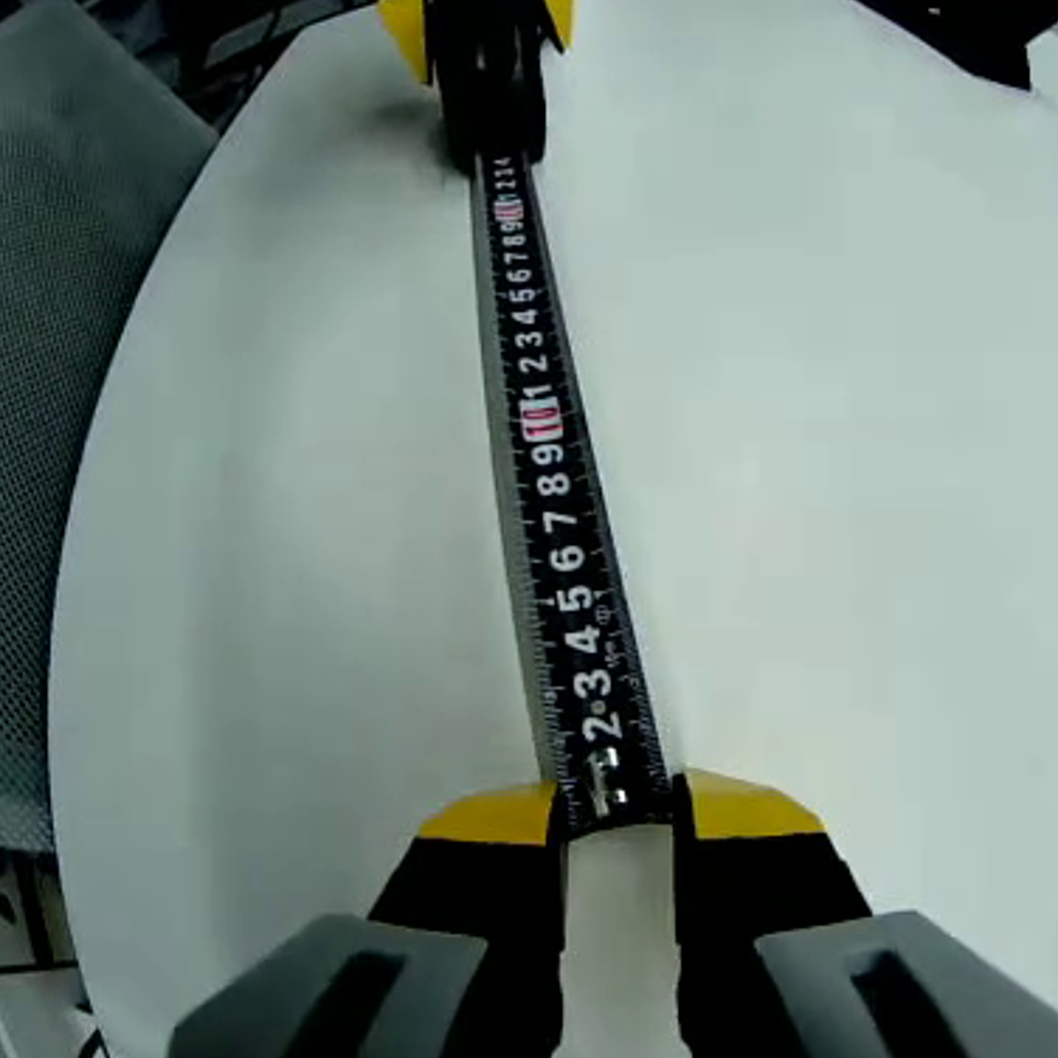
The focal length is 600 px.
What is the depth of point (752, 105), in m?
0.261
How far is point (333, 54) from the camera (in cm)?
34.7
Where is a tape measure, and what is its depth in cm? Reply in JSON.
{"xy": [575, 640], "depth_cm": 13.4}
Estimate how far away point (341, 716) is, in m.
0.135
